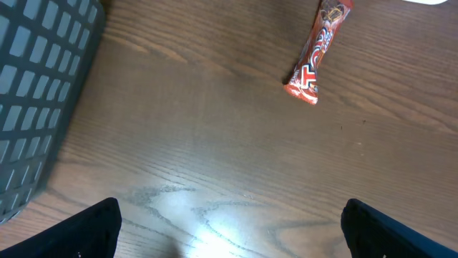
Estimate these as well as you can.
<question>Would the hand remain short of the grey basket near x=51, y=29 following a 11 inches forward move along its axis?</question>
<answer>no</answer>
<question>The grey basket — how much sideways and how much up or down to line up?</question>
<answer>7.3 inches left, then 2.4 inches up</answer>
